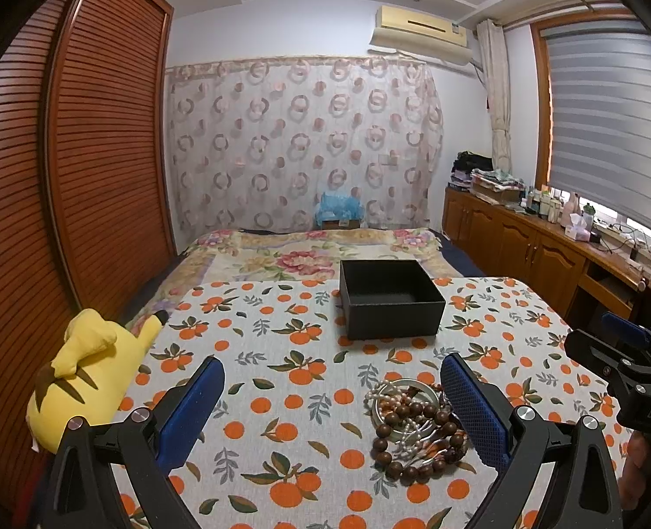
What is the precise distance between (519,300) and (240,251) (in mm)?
1249

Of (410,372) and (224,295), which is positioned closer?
(410,372)

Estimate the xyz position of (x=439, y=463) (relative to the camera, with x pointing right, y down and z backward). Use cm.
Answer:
(9.8, 17.0, -16.9)

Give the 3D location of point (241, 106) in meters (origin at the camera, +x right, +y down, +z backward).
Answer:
(-0.669, -1.264, -1.805)

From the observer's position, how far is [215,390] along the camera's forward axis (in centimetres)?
9.7

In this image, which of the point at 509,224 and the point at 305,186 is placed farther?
the point at 305,186

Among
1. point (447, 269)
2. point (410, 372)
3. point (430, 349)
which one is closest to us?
point (410, 372)

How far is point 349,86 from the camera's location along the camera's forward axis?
5.985 ft

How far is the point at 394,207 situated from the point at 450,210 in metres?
0.531

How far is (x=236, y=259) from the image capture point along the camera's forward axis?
1.268m

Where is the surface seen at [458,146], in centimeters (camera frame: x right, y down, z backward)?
(118.3, -109.0, -205.0)

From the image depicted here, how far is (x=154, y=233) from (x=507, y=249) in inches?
79.86

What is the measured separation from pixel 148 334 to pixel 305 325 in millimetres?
495

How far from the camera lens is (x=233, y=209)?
84.32 inches

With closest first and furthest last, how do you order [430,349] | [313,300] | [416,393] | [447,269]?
1. [416,393]
2. [430,349]
3. [313,300]
4. [447,269]

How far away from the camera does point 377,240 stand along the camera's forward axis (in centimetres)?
150.3

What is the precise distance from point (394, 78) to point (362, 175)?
0.927 meters

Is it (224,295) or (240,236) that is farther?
(240,236)

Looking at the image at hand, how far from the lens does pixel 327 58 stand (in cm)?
170.3

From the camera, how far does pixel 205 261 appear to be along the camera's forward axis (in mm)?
1154

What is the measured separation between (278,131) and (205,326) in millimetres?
1957

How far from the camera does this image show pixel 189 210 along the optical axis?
2.088 metres

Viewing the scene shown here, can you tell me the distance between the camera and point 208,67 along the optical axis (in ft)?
5.290
